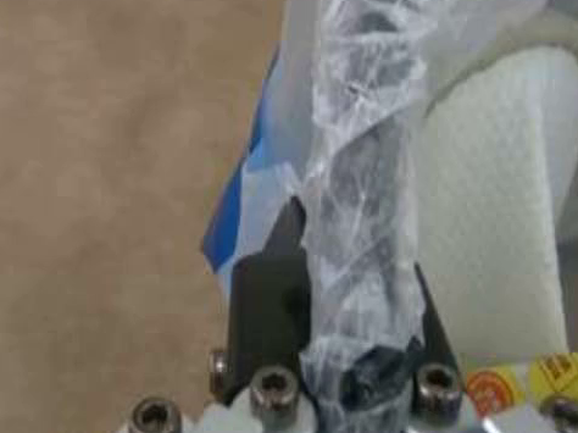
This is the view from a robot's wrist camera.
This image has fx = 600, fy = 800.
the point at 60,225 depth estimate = 0.55 m
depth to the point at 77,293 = 0.52 m
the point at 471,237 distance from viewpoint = 0.17 m
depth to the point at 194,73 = 0.69 m
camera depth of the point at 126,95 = 0.65 m
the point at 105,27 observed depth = 0.70 m
